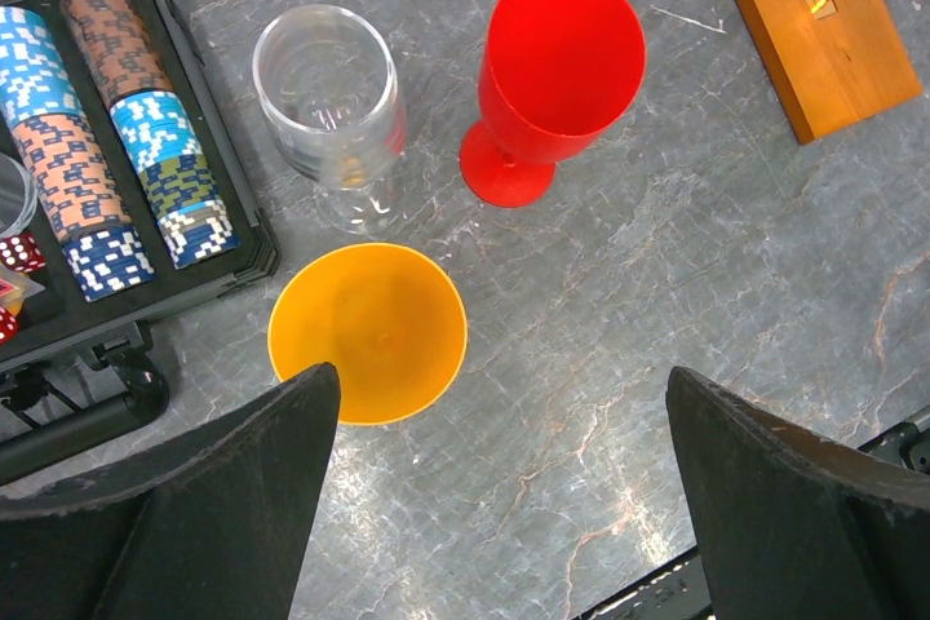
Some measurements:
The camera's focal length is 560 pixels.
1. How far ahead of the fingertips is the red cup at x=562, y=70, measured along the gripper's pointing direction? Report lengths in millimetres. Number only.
239
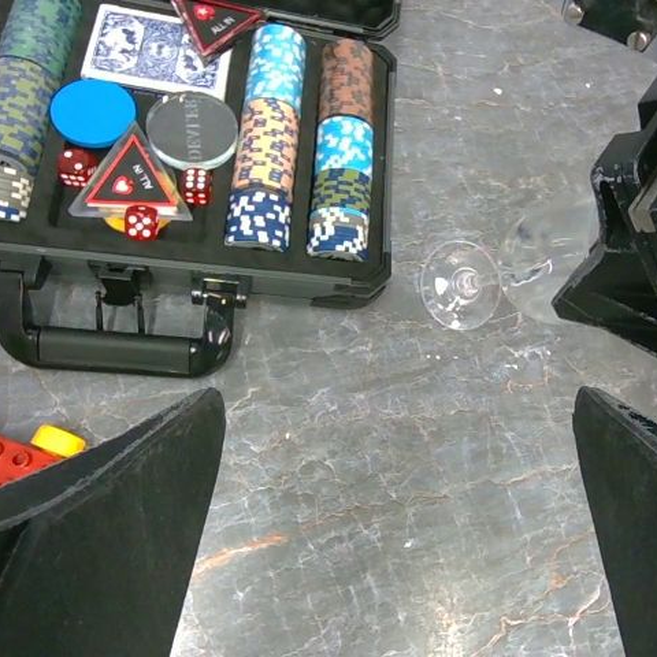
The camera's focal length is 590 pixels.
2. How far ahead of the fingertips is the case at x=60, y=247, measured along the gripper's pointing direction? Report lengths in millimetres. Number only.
180
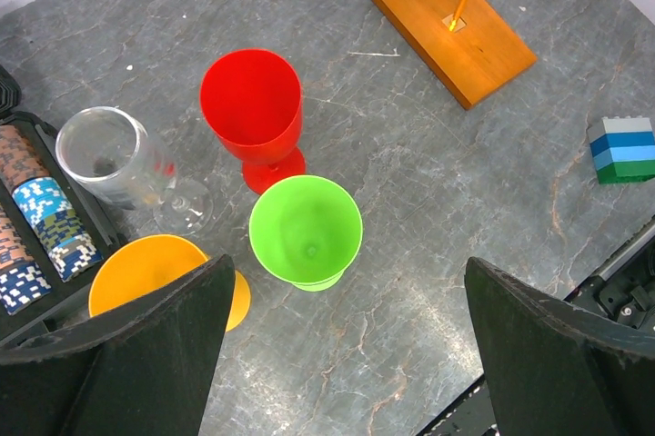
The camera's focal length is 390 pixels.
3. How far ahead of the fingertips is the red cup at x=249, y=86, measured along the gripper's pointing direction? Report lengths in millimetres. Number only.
236
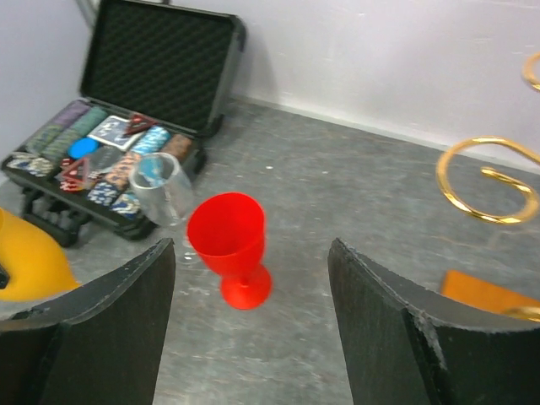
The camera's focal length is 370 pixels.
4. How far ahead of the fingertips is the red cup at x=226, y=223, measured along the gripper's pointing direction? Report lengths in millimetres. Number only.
178
